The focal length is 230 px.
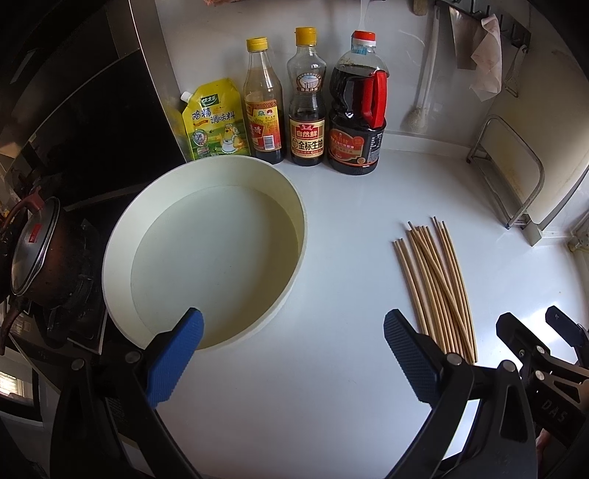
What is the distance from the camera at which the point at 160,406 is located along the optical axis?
20.3cm

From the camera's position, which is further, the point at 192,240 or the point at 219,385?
the point at 192,240

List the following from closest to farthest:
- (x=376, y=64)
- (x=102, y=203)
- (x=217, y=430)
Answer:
1. (x=217, y=430)
2. (x=376, y=64)
3. (x=102, y=203)

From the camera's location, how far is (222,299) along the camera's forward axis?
0.853 ft

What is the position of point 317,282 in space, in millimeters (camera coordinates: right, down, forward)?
(30, 47, 292)

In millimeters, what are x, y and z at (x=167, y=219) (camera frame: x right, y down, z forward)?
(-210, -45, 331)

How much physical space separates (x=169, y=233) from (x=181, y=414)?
26.8 cm

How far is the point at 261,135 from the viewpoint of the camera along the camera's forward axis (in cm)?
35.8

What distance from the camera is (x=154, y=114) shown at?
0.938ft

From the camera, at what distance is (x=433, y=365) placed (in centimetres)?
6.2

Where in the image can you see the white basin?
(295,280)

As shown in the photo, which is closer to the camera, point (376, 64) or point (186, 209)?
point (376, 64)

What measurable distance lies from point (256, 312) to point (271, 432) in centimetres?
14.9

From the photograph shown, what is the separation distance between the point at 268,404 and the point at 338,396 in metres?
0.08

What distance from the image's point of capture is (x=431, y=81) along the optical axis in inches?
11.42

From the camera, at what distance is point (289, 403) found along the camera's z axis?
0.699 ft

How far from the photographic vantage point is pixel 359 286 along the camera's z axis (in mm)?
286

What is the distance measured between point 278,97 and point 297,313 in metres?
0.33
